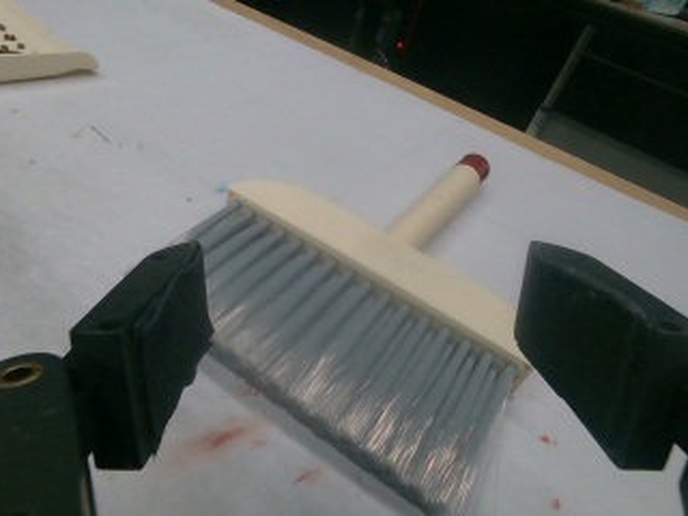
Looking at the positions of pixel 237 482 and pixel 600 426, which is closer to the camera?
pixel 600 426

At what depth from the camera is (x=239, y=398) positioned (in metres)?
0.171

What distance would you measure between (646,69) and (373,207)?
1.479 meters

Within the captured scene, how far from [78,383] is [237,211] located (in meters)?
0.167

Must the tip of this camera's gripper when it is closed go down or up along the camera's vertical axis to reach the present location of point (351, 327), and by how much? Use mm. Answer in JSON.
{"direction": "down", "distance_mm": 22}

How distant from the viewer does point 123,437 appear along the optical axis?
0.218ft

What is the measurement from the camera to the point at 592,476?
18.8cm

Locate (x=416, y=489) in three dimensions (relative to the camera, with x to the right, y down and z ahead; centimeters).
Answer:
(2.3, 7.4, 15.1)

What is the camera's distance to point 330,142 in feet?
1.124

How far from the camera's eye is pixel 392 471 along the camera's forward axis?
6.00 inches

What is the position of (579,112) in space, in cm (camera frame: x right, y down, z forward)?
(76.2, -47.1, 153.6)

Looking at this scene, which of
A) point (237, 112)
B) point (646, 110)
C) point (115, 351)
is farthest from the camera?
point (646, 110)

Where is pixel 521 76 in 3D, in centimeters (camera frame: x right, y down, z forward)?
(61.1, -62.8, 163.1)

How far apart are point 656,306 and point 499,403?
0.118 m

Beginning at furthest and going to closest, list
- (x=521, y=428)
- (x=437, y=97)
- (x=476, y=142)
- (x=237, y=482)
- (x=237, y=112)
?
(x=437, y=97) → (x=476, y=142) → (x=237, y=112) → (x=521, y=428) → (x=237, y=482)

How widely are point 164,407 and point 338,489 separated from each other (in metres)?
0.102

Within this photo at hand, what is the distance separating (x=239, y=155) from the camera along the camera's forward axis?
0.299m

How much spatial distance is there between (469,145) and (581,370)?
347mm

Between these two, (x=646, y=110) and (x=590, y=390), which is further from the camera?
(x=646, y=110)

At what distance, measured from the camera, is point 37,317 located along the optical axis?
17.3 cm

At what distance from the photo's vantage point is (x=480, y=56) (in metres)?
1.732

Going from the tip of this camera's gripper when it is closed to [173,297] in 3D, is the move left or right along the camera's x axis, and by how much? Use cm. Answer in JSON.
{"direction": "left", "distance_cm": 3.3}

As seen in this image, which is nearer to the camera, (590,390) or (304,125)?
(590,390)

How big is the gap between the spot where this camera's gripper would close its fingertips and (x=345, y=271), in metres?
0.100

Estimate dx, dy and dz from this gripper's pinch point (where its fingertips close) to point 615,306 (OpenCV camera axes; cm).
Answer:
(3.8, 0.1, -3.8)

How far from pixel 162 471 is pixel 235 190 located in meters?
0.132

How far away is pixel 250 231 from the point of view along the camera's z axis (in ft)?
0.716
